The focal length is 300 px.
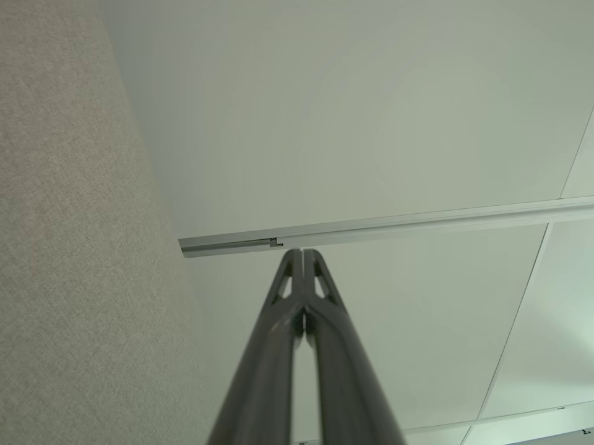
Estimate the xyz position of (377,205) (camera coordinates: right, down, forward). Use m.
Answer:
(0.205, -0.043, 0.776)

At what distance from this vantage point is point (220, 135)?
0.655m

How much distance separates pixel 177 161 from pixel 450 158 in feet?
2.093

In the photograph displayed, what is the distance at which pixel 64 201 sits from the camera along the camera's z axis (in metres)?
0.208

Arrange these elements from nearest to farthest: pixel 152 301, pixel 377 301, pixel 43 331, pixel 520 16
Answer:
pixel 43 331, pixel 152 301, pixel 520 16, pixel 377 301

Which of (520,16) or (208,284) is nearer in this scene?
(520,16)

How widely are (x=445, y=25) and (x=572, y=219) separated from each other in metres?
0.670

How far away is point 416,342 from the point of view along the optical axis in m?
0.958

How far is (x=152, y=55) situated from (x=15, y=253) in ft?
1.764

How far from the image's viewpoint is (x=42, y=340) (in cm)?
17.4

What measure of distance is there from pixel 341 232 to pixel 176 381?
55.0cm

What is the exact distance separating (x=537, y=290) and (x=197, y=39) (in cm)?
113.3

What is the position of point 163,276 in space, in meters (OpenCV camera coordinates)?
(-0.149, 0.061, 0.342)

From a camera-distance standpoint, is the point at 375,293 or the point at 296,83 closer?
the point at 296,83

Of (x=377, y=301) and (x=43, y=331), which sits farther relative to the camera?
(x=377, y=301)

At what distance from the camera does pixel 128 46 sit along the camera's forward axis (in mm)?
565

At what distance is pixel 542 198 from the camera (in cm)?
79.7

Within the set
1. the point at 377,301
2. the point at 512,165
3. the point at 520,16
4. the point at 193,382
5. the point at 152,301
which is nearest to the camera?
the point at 152,301

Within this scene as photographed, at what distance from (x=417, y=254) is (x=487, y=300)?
310 mm

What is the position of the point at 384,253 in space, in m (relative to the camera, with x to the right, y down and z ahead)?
(0.248, 0.088, 0.853)

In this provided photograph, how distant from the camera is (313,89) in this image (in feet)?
2.085

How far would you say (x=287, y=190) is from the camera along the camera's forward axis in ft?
2.395

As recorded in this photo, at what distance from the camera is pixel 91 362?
0.686 feet
